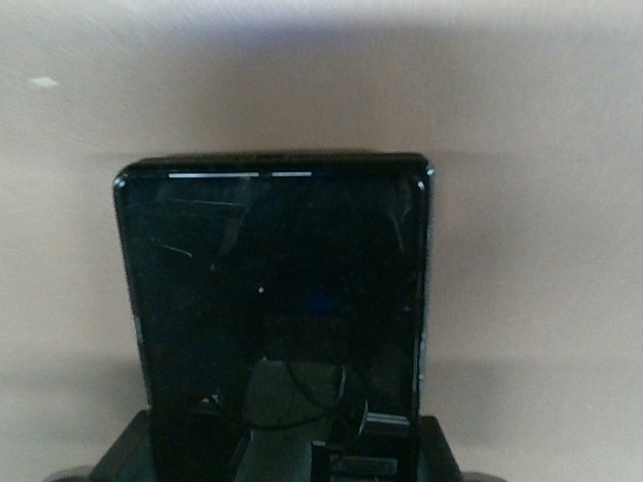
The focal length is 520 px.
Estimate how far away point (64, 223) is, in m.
0.14
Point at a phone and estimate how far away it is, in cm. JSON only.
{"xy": [276, 265], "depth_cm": 12.0}
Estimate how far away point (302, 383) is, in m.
0.13
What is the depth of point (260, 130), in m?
0.12
